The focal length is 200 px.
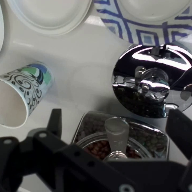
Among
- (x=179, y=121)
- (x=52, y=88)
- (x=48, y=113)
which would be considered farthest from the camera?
(x=48, y=113)

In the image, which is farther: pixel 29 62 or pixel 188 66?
pixel 29 62

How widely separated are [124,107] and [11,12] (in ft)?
0.840

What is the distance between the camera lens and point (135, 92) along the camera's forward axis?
0.318m

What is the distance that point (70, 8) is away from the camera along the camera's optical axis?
29.8 cm

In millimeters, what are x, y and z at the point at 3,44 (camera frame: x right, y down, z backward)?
(-180, -101, -363)

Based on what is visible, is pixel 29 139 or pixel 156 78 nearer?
pixel 29 139

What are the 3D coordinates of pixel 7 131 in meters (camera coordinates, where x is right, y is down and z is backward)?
(-0.226, 0.090, -0.481)

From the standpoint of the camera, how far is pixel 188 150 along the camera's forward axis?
13.6 centimetres

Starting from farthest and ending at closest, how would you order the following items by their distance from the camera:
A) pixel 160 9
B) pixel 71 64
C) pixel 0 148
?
pixel 71 64, pixel 160 9, pixel 0 148

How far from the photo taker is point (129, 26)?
0.270 metres

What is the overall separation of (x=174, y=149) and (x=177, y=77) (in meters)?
0.145

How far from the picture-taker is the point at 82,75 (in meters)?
0.348

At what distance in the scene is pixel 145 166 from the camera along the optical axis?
0.094 metres

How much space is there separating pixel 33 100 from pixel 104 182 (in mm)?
239

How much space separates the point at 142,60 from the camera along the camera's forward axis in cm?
29.6

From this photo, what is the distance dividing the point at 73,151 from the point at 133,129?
20.8 cm

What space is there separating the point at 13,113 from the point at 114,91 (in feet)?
0.565

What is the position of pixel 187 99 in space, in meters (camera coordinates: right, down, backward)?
(0.135, 0.005, -0.306)

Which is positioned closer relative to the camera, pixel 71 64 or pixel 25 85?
pixel 25 85

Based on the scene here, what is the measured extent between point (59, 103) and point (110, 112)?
103 millimetres

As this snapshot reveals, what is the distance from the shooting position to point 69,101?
0.384 m

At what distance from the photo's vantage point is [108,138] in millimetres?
249
